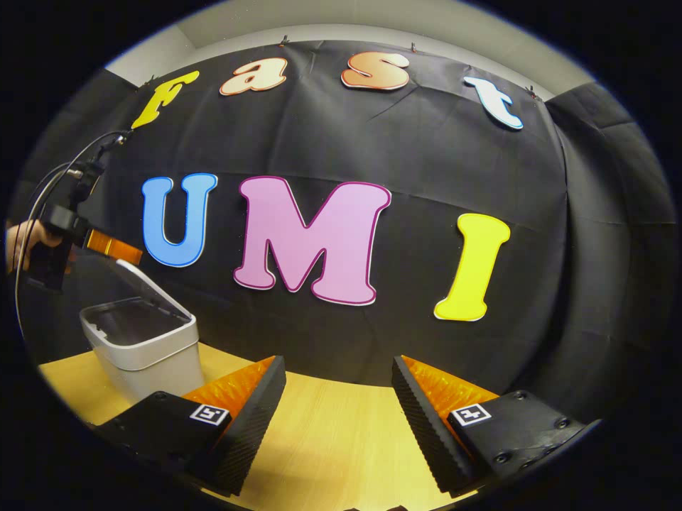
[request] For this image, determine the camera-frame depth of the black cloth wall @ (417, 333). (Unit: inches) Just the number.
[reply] 20.8
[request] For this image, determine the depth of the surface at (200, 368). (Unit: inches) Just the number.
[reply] 13.6
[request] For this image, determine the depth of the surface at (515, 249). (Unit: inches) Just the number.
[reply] 18.9
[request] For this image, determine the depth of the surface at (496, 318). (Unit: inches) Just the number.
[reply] 19.9
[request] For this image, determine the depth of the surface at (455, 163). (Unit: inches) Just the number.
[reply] 18.3
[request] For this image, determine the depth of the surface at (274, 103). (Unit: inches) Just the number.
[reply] 18.7
